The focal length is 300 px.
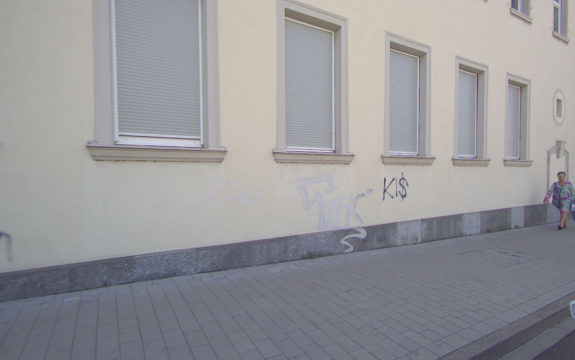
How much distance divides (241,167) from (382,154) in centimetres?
294

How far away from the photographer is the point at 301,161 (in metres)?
4.95

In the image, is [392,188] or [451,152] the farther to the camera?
[451,152]

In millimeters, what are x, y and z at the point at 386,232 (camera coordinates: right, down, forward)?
(1982, 1004, 5999)

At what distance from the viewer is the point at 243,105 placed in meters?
4.45

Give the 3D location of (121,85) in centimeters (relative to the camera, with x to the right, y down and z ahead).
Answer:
(-207, -113, 382)

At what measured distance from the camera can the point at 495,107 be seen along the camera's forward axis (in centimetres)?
821

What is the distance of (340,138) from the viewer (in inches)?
212

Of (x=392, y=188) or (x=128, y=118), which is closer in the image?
(x=128, y=118)

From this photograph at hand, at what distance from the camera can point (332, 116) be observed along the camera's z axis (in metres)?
5.51

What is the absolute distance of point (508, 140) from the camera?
8.98 meters

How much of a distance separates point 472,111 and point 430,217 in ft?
10.6

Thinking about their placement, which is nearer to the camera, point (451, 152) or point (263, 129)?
point (263, 129)

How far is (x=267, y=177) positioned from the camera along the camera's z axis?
15.3 feet

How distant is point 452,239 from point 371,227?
231 cm

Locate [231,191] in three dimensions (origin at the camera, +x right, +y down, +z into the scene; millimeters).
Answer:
(-797, 163, 4358)

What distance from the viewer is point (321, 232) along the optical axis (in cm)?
524

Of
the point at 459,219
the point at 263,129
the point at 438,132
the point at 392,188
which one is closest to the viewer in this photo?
the point at 263,129

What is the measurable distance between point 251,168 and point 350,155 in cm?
191

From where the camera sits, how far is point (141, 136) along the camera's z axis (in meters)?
3.94

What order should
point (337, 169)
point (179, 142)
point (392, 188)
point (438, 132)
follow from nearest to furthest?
point (179, 142), point (337, 169), point (392, 188), point (438, 132)

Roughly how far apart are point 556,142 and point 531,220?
2745mm

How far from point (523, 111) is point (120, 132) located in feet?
35.0
